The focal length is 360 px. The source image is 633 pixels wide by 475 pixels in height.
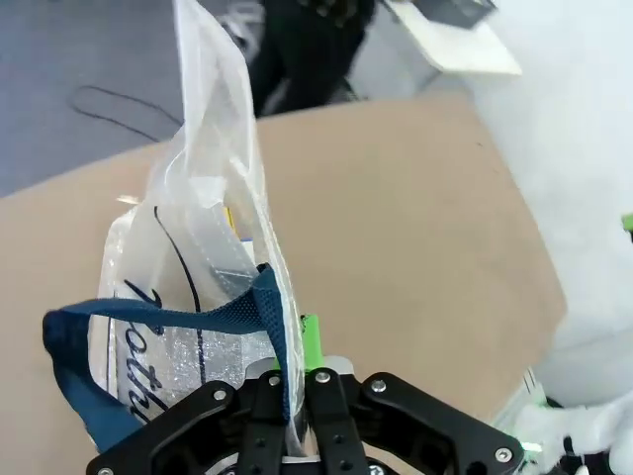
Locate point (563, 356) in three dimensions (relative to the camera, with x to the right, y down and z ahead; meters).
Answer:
(0.959, 0.442, 1.111)

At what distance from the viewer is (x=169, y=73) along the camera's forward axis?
148.0cm

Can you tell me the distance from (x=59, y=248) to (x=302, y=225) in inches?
12.27

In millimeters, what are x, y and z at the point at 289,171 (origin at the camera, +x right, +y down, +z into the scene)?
(-38, -99, 495)

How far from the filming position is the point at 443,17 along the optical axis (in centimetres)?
86.8

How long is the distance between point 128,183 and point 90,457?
331 mm

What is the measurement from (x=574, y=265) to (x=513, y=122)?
1.884 ft

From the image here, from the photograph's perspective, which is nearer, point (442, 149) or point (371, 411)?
point (371, 411)

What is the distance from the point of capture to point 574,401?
1.059 m

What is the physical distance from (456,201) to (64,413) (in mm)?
680

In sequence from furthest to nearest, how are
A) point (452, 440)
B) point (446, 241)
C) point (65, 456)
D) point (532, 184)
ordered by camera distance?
1. point (532, 184)
2. point (446, 241)
3. point (65, 456)
4. point (452, 440)

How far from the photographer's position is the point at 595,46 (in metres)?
0.759

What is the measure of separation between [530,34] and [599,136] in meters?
0.438

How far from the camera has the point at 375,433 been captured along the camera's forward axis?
0.326 feet

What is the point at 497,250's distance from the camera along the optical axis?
633 mm

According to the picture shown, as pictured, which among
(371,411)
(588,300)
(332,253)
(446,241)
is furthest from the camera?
(588,300)

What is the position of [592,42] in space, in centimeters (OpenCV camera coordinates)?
(88.6, -64.2, 76.3)

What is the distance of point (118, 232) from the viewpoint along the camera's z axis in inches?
14.49

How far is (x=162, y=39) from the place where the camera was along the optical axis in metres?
1.523

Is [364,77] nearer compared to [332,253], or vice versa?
[332,253]

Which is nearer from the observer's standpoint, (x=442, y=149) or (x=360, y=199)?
(x=360, y=199)

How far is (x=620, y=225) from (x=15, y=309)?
4.662 feet

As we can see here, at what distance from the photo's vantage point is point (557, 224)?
106.7 cm
